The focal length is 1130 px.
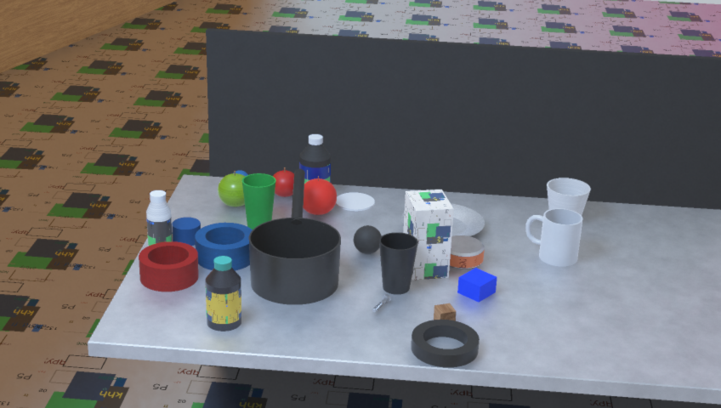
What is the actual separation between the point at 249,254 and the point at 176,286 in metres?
0.147

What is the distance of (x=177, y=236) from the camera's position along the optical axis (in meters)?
2.235

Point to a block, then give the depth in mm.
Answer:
[477, 285], 2068 mm

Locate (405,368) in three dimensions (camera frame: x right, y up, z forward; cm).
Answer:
(7.4, -27.4, 188.3)

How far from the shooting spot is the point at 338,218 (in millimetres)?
2379

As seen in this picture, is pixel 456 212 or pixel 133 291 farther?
pixel 456 212

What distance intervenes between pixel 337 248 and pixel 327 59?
81.7cm

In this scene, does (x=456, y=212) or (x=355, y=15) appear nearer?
(x=456, y=212)

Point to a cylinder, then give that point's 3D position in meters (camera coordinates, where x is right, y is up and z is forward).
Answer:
(185, 229), at (-0.344, -0.051, 2.224)

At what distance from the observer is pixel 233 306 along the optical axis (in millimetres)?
1945

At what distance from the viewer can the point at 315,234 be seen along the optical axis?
2161 mm

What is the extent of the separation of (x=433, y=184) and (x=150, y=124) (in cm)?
202.3

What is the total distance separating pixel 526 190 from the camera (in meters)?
2.848

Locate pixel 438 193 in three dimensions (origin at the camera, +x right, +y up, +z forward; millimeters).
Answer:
(148, 20, 2154)

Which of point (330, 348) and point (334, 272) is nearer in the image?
point (330, 348)

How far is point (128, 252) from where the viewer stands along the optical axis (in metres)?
3.583

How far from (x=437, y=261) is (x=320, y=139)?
0.426 m

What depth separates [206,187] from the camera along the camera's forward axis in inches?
98.29

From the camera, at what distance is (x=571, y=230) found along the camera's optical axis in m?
2.184
